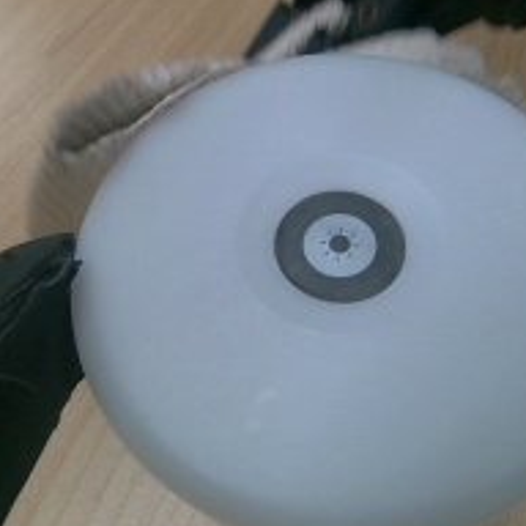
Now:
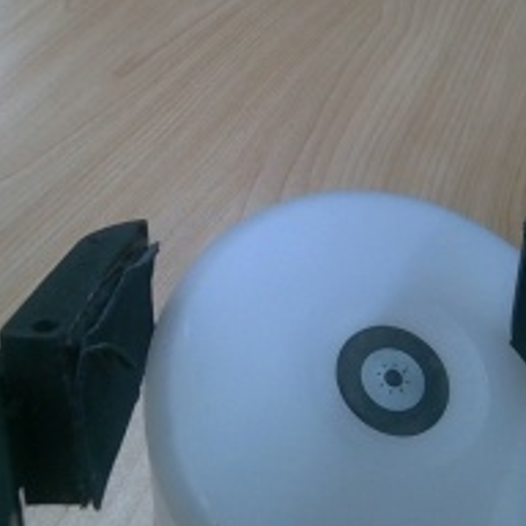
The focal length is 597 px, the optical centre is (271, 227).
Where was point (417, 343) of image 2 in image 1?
moved
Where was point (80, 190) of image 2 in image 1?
[9, 184]
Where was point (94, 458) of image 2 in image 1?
on the gripper
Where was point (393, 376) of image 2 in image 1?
moved
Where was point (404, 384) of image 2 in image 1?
moved
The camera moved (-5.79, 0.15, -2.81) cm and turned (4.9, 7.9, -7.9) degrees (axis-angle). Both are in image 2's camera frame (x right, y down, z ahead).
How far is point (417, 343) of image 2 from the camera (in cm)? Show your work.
Same point in image 1: it moved, so can't triangulate
Estimated depth ≈ 10.6 cm
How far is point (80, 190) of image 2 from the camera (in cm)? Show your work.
Same point in image 1: (9, 184)
Lens distortion: small
With the camera's turn undone = (9, 184) rotated by (-4.9, -7.9, 7.9) degrees = (-89, 190)
Shift in x = -89 - 80 = -169 px
Pixels from centre = -89 - 271 = -360 px
Depth = (focal length × move right - pixels from centre × move ahead) / shift = (597 × (-5.79) - (-360) × (-2.81)) / (-169) = (-3456.63 - 1011.6) / (-169) = -4468.23 / (-169) = 26.4 cm
